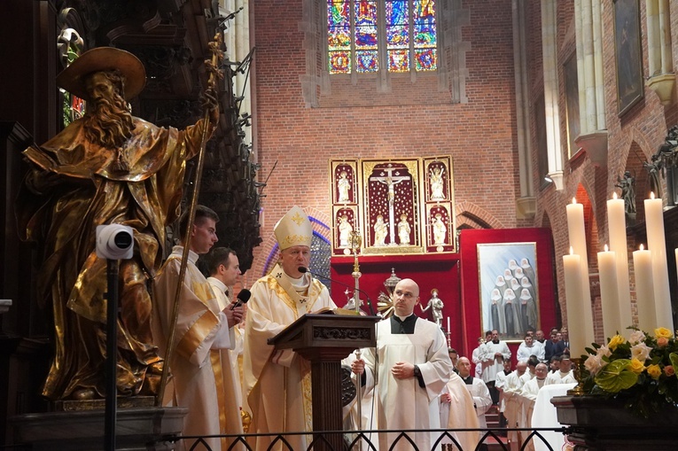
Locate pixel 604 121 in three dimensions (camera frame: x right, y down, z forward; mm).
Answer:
(4719, -1841, 16781)

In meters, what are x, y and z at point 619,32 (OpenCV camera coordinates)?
(4.63, -3.19, 15.62)

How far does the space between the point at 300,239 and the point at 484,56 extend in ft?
58.8

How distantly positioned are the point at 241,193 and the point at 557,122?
8.99 m

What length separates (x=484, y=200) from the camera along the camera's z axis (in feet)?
74.7

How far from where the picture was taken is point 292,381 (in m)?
5.88

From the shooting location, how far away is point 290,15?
23641 millimetres

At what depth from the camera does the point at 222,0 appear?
1494 cm

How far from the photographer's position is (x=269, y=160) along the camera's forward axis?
22922 millimetres

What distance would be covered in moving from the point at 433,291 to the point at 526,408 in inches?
301

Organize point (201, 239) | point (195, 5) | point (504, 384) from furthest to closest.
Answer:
1. point (504, 384)
2. point (195, 5)
3. point (201, 239)

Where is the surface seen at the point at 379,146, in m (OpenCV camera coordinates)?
(0.99, -1.92, 22.97)

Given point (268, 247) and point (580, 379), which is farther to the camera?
point (268, 247)

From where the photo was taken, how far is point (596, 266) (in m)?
19.0

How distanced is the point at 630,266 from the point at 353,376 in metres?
9.70

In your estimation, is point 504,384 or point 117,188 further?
point 504,384

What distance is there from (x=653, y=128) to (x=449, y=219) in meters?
8.25

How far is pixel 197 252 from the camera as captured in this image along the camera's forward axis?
541cm

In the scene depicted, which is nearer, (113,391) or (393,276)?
(113,391)

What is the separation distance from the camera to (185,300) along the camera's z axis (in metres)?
4.79

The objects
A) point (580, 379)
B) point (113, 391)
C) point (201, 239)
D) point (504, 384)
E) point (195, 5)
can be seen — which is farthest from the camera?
point (504, 384)

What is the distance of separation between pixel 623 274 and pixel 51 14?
10.4 feet

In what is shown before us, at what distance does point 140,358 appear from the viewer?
392 cm
